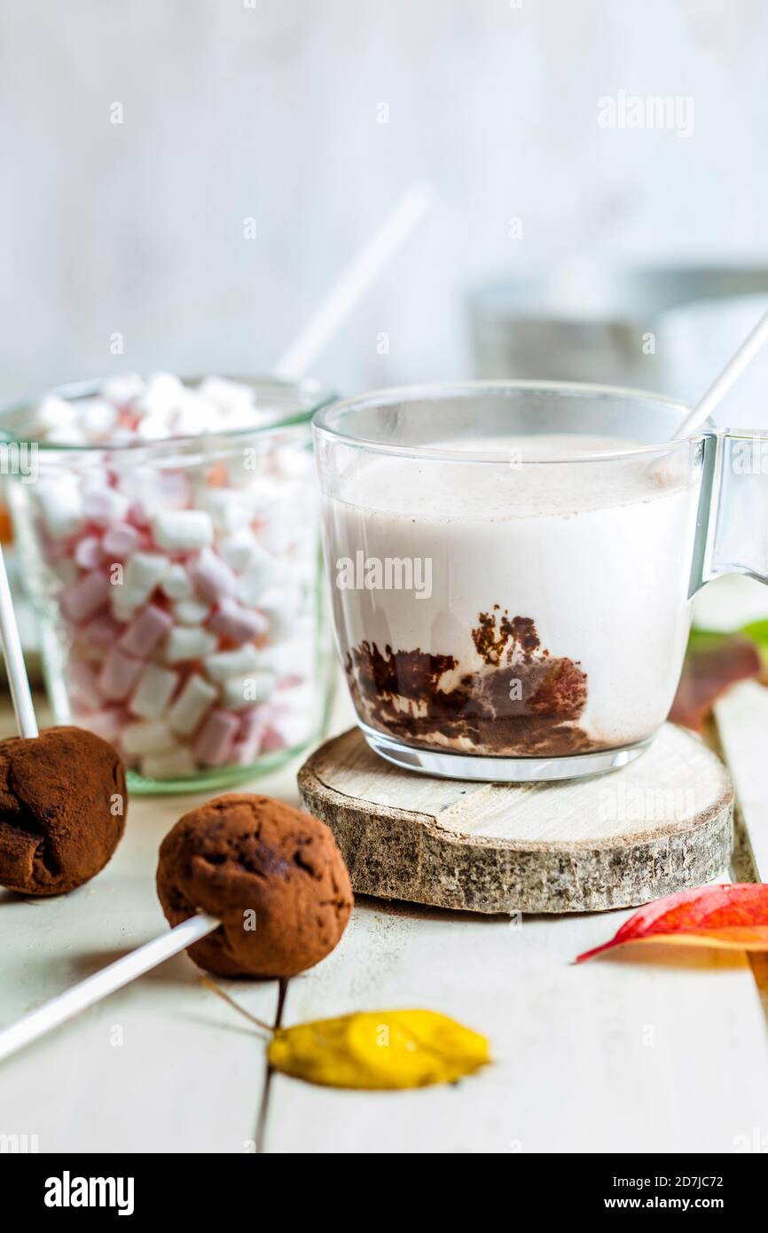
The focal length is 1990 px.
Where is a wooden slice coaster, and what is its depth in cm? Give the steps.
Location: (528, 831)
Edge pixels: (302, 802), (731, 831)
Apparent size = √((731 − 302)² + (831 − 802)²) = 430 px
True size ≈ 10.2 cm
Distance from the camera = focal length × true size / apparent size = 1990 × 10.2 / 430 = 47.2 cm
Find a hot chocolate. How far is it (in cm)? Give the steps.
Location: (513, 594)
Edge pixels: (335, 606), (686, 584)
Apparent size = √((686 − 335)² + (606 − 584)²) = 352 px
True size ≈ 8.4 cm
Distance from the camera = focal length × true size / apparent size = 1990 × 8.4 / 352 = 47.5 cm
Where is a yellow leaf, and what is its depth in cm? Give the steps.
Location: (379, 1049)
Edge pixels: (268, 1052), (487, 1047)
Apparent size = √((487 − 268)² + (1052 − 1047)²) = 219 px
True size ≈ 4.6 cm
Distance from the camera = focal length × true size / apparent size = 1990 × 4.6 / 219 = 41.8 cm
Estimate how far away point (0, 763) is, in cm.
47.1
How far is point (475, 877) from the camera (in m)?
0.464
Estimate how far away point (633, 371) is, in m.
0.661
